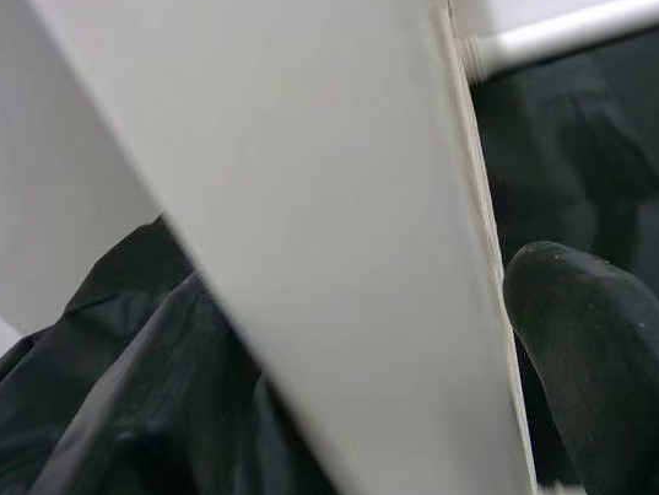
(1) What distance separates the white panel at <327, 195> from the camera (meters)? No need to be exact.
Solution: 0.06 meters
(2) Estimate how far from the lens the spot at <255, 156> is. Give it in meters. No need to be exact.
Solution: 0.06 meters
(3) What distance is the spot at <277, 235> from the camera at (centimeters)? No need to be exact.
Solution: 7 centimeters
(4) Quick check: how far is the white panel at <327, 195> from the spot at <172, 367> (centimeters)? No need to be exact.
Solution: 3 centimeters
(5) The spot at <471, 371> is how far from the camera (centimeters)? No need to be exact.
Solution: 8 centimeters
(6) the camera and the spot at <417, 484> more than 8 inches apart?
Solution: No
